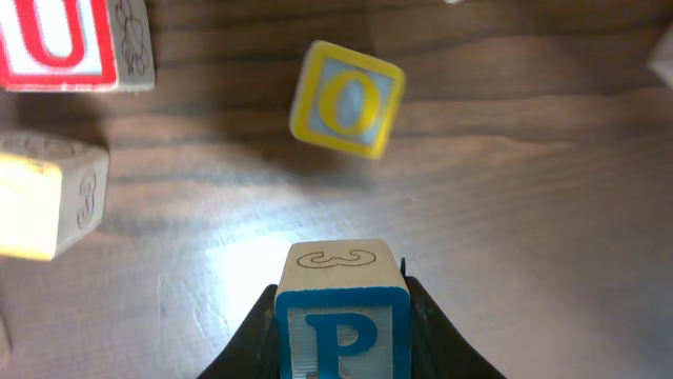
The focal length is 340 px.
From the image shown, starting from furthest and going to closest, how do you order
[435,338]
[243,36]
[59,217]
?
[243,36], [59,217], [435,338]

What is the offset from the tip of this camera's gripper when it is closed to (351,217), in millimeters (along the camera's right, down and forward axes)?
(8, -22, 54)

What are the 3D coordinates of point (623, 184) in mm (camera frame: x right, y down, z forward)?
(142, -2, 166)

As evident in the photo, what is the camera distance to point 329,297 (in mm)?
74

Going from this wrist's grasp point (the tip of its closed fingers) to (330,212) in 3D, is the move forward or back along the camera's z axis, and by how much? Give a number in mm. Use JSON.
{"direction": "forward", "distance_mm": 52}

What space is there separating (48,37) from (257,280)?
0.109 m

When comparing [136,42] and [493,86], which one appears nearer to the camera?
[136,42]

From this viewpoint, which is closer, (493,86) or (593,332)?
(493,86)

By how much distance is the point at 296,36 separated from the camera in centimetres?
12.6

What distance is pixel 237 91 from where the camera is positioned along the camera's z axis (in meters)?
0.128

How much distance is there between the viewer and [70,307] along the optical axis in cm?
14.1

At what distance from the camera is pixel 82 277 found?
0.455ft

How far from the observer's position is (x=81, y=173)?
0.359ft

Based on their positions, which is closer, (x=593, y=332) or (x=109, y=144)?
(x=109, y=144)

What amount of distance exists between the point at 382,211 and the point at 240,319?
8.1 cm

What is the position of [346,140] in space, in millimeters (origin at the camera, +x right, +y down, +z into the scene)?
(4, -15, 109)

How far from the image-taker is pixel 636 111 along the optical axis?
15.6 centimetres

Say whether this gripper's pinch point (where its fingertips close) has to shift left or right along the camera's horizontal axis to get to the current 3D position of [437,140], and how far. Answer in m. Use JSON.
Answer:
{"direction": "right", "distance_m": 0.045}

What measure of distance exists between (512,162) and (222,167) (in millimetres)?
126

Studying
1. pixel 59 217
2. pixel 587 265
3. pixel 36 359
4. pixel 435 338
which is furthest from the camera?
pixel 587 265

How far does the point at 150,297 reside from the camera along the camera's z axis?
14.5 centimetres

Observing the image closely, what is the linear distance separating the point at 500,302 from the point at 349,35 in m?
0.148

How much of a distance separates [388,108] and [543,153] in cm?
9.1

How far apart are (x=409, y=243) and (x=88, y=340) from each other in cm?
14.7

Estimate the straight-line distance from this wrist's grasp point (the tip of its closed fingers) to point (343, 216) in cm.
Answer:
5.8

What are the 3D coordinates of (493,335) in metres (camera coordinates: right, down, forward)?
(0.085, 0.078, 0.179)

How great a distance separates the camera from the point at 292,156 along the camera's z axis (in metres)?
0.138
